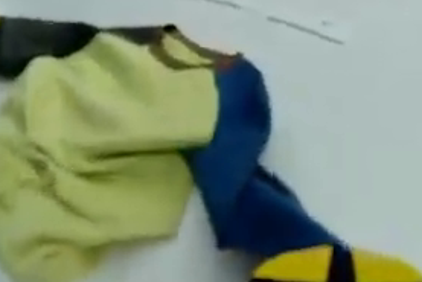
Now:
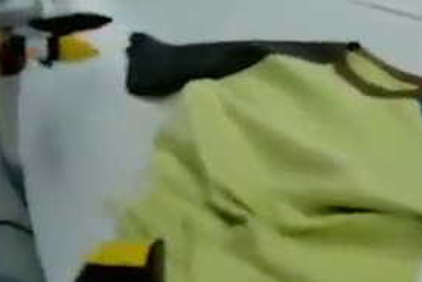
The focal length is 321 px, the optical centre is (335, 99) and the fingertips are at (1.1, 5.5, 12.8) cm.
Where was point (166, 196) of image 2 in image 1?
[3, 153]
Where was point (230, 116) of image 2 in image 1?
[58, 86]
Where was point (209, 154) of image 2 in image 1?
[30, 115]
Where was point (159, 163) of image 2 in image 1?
out of view
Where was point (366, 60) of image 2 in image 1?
[178, 40]
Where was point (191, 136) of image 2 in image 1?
[24, 102]
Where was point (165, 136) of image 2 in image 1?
[10, 105]
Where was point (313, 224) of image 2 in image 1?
[96, 167]
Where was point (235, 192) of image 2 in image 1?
[40, 143]
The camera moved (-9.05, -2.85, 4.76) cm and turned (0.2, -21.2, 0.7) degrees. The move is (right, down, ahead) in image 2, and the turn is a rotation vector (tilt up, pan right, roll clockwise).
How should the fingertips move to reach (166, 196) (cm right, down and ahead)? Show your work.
In image 1: (3, 153)
Lens distortion: too large to triangulate
Estimated depth ≈ 24.8 cm
Right of the camera ≈ -15.0 cm
Down from the camera ≈ 8.6 cm
From the fingertips = (right, down, depth) - fingertips = (-15.0, 8.6, 24.8) - (1.1, 5.5, 12.8) = (-16.1, 3.1, 12.0) cm
Between the fingers? no
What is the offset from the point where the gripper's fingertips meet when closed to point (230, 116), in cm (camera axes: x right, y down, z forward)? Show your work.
In image 1: (58, 86)
Lens distortion: too large to triangulate
Estimated depth ≈ 30.3 cm
Right of the camera ≈ -10.2 cm
Down from the camera ≈ 1.6 cm
From the fingertips = (right, down, depth) - fingertips = (-10.2, 1.6, 30.3) - (1.1, 5.5, 12.8) = (-11.3, -3.9, 17.5) cm
Between the fingers? no
